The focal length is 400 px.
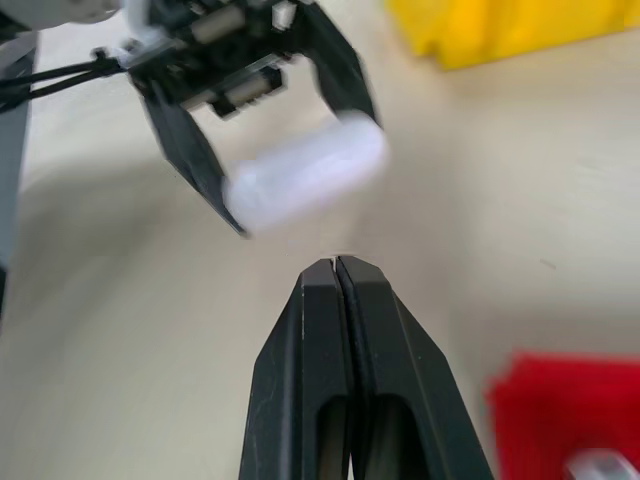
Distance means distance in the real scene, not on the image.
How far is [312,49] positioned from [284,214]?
2.96 inches

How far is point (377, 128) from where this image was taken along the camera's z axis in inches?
5.31

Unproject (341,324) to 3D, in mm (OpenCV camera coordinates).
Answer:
(5, 15, 69)

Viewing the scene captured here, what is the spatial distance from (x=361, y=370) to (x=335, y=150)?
8.2 cm

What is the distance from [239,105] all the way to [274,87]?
1.8 centimetres

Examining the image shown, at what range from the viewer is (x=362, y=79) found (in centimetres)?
14.9

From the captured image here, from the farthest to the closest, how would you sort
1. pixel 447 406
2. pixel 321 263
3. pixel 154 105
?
pixel 154 105 > pixel 321 263 > pixel 447 406

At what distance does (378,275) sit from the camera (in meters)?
0.082

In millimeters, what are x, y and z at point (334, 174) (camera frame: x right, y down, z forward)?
(6, -21, 128)

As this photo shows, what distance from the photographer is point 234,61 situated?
0.527 feet

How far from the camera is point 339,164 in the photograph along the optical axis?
0.127m

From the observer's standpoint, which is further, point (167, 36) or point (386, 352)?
point (167, 36)

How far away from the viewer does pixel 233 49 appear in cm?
15.6

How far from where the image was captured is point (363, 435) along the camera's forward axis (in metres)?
0.062

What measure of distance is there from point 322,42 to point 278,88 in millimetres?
33

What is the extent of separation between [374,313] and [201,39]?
129 mm

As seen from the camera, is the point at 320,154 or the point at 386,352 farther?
the point at 320,154

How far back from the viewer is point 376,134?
0.131 metres

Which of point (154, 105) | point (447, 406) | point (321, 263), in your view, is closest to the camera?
point (447, 406)

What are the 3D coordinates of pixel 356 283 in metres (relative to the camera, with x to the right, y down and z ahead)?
(0.008, 0.008, 0.076)

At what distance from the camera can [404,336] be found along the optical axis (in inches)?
2.63

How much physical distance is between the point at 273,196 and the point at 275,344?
0.065m

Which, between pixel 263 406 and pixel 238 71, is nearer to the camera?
pixel 263 406
